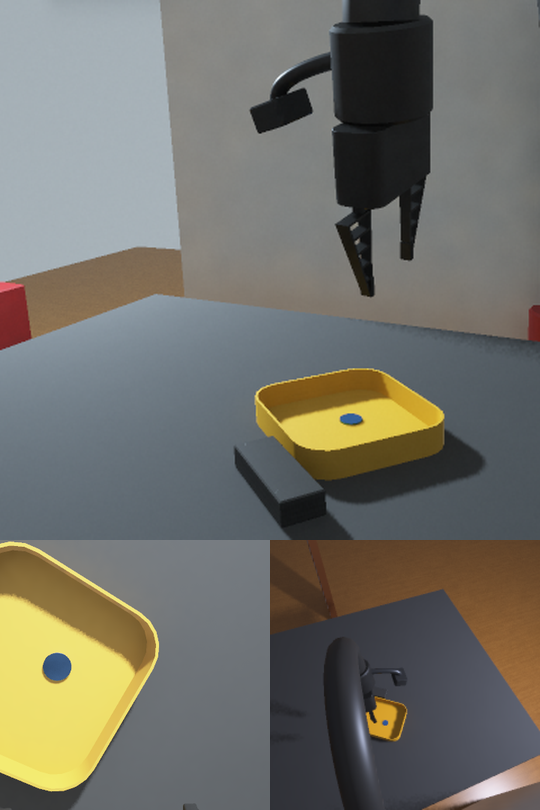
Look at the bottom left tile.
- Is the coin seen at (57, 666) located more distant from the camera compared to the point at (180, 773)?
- Nope.
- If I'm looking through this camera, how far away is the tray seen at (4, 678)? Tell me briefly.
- Approximately 10 in.
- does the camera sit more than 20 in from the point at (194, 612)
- Nope.
